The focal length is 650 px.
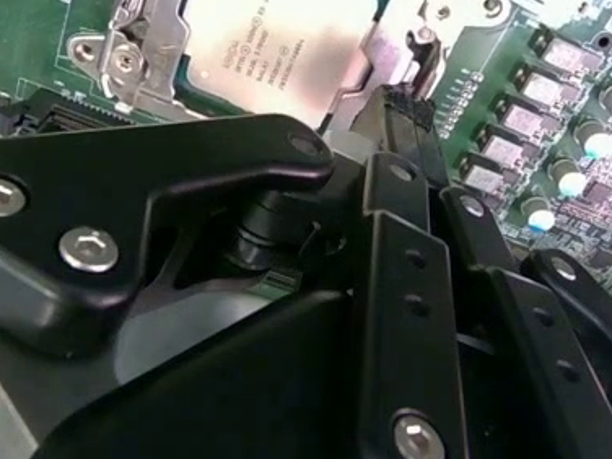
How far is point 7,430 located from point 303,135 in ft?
0.214

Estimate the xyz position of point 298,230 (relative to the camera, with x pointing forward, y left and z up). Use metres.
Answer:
(0.109, 0.001, 0.000)

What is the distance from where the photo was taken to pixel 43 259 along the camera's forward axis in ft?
0.229

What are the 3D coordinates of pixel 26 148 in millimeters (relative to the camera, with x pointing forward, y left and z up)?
(82, 35, 10)

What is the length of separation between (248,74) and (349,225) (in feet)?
0.242

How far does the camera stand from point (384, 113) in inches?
5.77

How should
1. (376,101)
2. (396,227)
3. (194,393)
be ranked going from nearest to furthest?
(194,393) → (396,227) → (376,101)

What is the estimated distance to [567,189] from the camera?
0.179 m

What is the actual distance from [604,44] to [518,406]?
0.119m

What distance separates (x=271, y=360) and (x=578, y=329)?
0.187 ft

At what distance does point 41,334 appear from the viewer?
0.234 ft

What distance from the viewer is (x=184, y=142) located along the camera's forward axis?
0.097 meters

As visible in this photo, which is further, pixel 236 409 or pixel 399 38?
pixel 399 38

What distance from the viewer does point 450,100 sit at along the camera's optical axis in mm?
174

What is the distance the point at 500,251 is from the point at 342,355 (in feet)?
0.148

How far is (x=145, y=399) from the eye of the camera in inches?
2.63

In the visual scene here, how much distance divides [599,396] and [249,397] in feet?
0.145

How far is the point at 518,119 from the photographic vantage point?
169mm

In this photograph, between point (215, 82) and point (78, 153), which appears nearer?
point (78, 153)

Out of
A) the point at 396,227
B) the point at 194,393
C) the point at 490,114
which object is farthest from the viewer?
the point at 490,114

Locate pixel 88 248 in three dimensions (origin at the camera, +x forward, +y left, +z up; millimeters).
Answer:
(73, 24, -2)

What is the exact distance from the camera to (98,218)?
7.8 cm

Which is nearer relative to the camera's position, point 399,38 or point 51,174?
point 51,174
